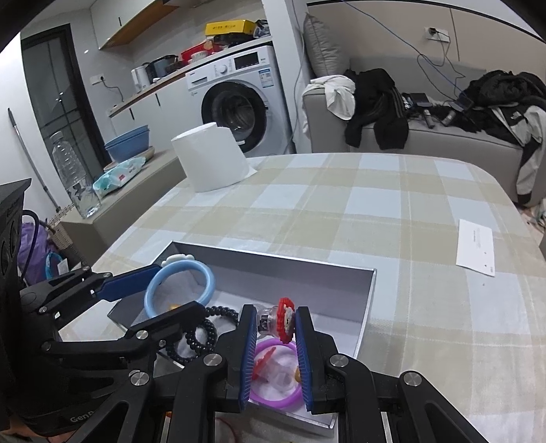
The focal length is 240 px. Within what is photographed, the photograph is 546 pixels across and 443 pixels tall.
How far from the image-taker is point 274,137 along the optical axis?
1.38 meters

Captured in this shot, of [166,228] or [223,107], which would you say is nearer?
[166,228]

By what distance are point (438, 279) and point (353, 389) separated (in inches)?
7.29

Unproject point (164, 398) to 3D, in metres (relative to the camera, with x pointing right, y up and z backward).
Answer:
(-0.035, -0.054, -0.055)

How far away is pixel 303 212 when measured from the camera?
326 mm

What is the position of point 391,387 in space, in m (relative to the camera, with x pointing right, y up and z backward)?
(0.039, -0.053, -0.058)

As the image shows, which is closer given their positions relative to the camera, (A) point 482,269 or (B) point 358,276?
(B) point 358,276

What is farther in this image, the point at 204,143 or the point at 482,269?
the point at 204,143

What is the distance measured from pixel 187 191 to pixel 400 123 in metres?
0.94

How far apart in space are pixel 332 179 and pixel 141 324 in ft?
1.15

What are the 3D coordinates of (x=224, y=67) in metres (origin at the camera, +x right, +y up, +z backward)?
(-0.281, 0.910, -1.194)

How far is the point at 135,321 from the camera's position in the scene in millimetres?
175

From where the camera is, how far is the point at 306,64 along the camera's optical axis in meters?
1.16

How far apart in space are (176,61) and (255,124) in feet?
3.19

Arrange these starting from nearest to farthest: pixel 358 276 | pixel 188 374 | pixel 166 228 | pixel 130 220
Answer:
pixel 188 374, pixel 358 276, pixel 166 228, pixel 130 220

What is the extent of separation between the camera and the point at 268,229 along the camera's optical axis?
311 millimetres

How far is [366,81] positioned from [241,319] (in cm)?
132.5

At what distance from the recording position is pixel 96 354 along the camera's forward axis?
0.276 ft

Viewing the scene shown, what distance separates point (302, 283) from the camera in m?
0.17

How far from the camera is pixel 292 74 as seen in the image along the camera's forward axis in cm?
114.8

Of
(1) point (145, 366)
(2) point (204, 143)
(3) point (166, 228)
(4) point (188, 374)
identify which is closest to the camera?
(4) point (188, 374)

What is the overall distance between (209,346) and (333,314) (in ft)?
0.34

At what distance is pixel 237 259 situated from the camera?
0.624ft
